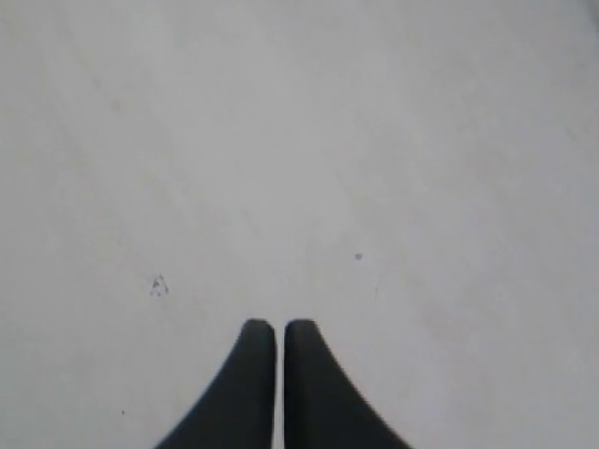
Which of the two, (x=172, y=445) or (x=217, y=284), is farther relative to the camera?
(x=217, y=284)

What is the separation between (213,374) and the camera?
1.193 feet

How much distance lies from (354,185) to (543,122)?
15.0 cm

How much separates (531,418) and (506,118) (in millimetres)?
201

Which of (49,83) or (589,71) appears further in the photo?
(589,71)

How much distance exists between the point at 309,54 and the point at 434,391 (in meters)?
0.236

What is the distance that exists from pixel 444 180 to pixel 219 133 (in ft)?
0.510

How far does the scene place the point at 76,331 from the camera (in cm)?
35.4

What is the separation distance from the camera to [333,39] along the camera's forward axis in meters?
0.420

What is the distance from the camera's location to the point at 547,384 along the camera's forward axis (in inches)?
15.72

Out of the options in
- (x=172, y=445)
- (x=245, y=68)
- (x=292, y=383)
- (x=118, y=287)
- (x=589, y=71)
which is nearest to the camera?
(x=172, y=445)

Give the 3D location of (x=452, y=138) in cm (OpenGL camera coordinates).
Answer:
(10.6, 6.0, -42.1)

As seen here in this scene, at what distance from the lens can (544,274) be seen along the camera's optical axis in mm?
414

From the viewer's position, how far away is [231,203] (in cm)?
38.5

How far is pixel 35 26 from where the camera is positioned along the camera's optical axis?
383 millimetres

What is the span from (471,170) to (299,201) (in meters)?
0.123

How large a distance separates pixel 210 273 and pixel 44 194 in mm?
110

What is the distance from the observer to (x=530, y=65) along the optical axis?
1.459ft

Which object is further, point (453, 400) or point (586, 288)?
point (586, 288)

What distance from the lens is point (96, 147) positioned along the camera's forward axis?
37.6 cm

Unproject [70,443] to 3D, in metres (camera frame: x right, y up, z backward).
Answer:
(-0.127, -0.121, -0.343)

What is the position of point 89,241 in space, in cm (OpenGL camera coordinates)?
(-12.6, -1.0, -36.4)

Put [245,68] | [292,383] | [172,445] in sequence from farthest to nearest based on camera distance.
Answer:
[245,68] → [292,383] → [172,445]
